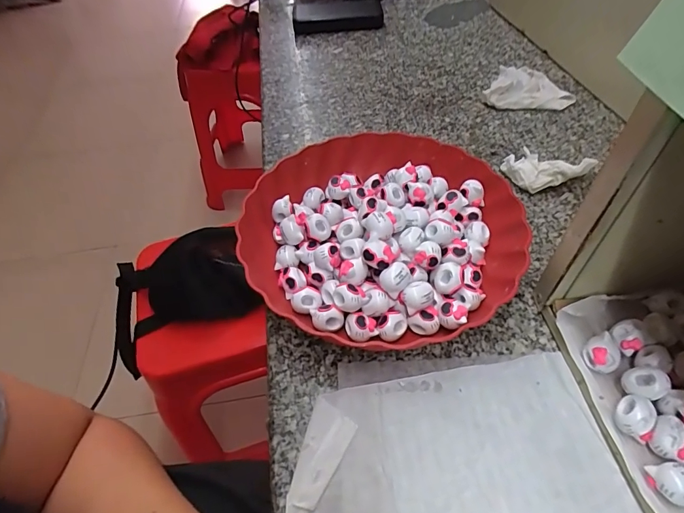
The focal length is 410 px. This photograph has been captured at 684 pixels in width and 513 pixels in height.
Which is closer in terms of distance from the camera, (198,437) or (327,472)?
(327,472)

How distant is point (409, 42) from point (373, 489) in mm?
704

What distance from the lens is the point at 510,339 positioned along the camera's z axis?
33.5 centimetres

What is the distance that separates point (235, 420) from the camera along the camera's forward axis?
1.116 meters

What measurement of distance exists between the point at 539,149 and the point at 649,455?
353 mm

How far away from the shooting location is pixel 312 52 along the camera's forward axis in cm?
72.9

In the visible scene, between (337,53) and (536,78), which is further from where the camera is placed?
(337,53)

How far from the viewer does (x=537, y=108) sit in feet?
1.819

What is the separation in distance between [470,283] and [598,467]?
15.1 cm

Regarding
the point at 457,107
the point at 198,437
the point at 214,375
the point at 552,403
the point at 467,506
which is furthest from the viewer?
the point at 198,437

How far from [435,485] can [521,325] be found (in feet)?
0.484

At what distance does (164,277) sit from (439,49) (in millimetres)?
603

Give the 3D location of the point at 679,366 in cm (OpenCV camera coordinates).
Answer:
(23.0, 7.5, 28.2)

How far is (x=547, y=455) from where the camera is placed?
0.910ft

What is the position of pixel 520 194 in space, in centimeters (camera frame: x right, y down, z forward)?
(19.2, -6.7, 44.7)

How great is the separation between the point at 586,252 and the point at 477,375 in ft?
0.382

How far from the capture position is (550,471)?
0.889ft

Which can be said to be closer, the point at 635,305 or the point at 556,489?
the point at 556,489

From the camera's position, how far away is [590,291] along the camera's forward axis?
0.319m

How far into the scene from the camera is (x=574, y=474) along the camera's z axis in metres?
0.269

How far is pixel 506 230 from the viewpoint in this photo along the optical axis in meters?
0.370

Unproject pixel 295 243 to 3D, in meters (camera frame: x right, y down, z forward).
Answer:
(-0.043, -0.012, 0.380)

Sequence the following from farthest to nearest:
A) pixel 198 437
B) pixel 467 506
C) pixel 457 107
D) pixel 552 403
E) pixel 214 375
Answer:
pixel 198 437
pixel 214 375
pixel 457 107
pixel 552 403
pixel 467 506
